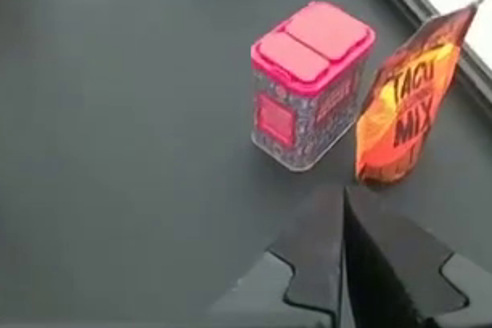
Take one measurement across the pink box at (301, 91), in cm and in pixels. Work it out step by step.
Physical size ≈ 10.4 cm
Edge pixels: (284, 166), (322, 2)
Apparent size = √((322 − 284)² + (166 − 2)²) = 168 px
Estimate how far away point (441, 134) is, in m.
0.358
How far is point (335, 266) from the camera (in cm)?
7.1
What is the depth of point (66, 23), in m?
0.409
